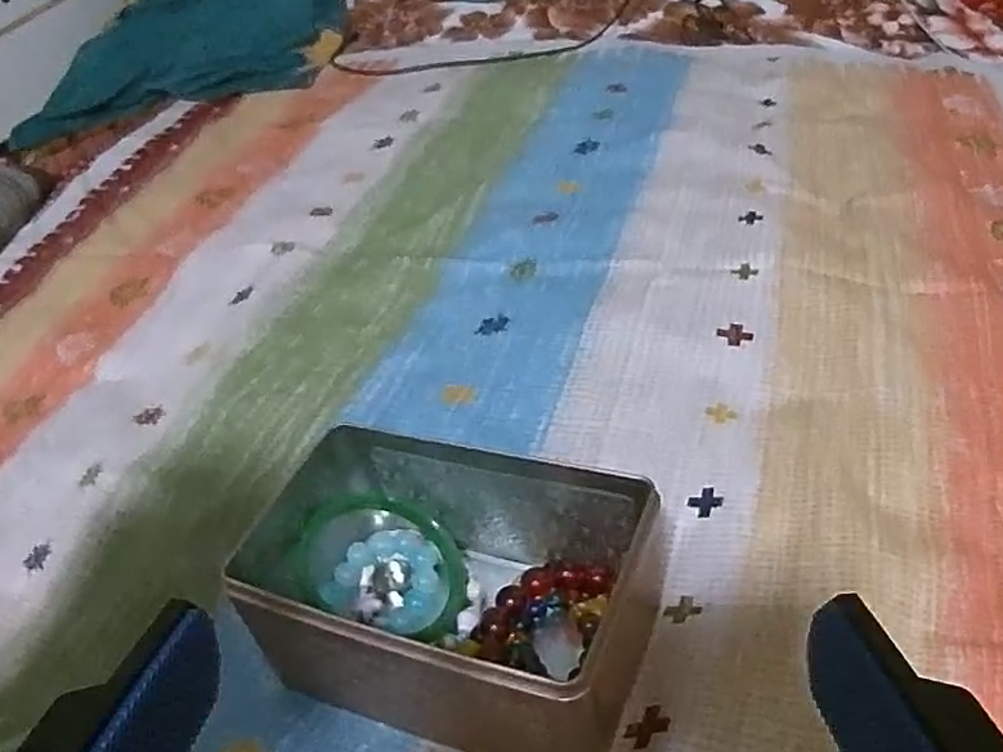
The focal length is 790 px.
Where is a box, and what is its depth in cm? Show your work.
Position in the image: (516, 511)
Opposite edges: (398, 726), (487, 452)
Size in pixels = √((487 - 398)² + (726 - 452)²) = 288 px
Real size ≈ 11.1 cm
Distance = focal length × real size / size in pixels = 790 × 11.1 / 288 = 30.4 cm
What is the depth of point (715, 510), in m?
0.345
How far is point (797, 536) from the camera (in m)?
0.325
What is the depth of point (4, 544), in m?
0.378
